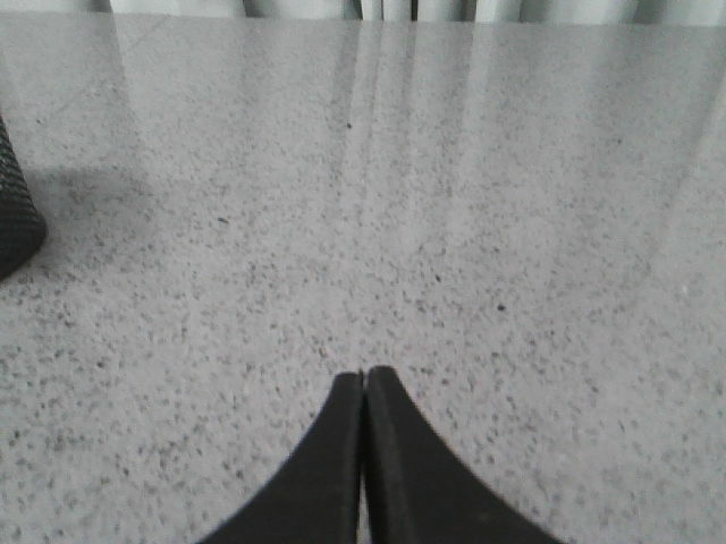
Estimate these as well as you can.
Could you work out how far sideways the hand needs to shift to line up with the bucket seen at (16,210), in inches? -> The left/right displacement of the bucket seen at (16,210) relative to the tool tip is 5.4 inches left.
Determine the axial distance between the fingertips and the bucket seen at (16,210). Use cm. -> The bucket seen at (16,210) lies ahead of the gripper tips, along the gripper axis, by 11.6 centimeters.
